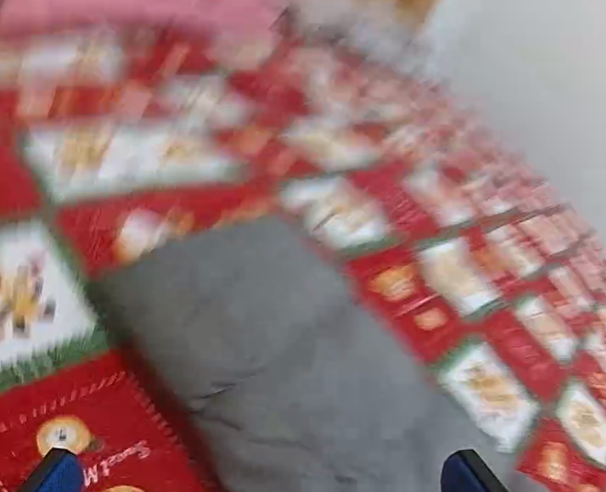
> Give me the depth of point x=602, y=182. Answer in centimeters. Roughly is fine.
Roughly 170 centimeters from the viewpoint.
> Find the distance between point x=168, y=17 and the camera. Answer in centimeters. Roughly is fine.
The camera is 51 centimeters from point x=168, y=17.
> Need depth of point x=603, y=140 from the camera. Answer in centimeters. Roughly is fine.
Its depth is about 166 centimeters.
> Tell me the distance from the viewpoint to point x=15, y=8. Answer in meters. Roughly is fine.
That's 0.37 meters.
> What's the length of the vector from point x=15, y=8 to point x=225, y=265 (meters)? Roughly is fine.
That's roughly 0.45 meters.
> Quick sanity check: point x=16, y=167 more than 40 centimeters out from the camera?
no
